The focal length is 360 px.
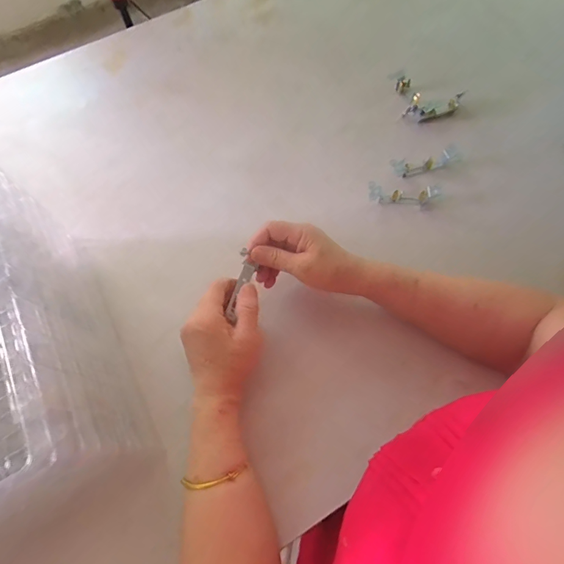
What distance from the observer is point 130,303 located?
0.496m

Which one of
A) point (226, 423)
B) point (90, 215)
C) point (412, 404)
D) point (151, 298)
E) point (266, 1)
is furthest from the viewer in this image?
point (266, 1)

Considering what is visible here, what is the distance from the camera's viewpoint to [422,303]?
0.421m

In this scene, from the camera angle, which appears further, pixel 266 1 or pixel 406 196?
pixel 266 1

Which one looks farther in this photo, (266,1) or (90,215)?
(266,1)

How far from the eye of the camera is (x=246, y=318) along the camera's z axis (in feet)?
1.271

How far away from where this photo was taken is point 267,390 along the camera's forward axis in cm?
45.0

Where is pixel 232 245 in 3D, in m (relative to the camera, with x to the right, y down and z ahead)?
(-0.072, -0.054, 0.526)

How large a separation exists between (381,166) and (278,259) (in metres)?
0.271

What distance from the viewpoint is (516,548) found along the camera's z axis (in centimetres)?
22.7

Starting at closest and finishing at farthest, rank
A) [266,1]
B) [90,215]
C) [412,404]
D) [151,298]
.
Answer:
[412,404], [151,298], [90,215], [266,1]

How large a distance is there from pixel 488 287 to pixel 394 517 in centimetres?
26.3

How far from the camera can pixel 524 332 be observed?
1.324 ft

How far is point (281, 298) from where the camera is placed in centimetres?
47.3

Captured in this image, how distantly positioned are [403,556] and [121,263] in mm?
477

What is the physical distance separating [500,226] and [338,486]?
1.457ft

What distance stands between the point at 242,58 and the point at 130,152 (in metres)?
0.272

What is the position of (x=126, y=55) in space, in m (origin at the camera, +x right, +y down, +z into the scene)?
(-0.304, -0.442, 0.707)

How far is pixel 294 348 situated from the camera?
46.6cm

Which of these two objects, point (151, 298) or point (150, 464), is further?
point (151, 298)

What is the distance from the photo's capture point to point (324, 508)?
394 mm

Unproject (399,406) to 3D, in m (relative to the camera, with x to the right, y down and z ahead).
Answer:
(0.142, 0.150, 0.436)

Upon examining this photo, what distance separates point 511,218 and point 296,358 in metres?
0.407
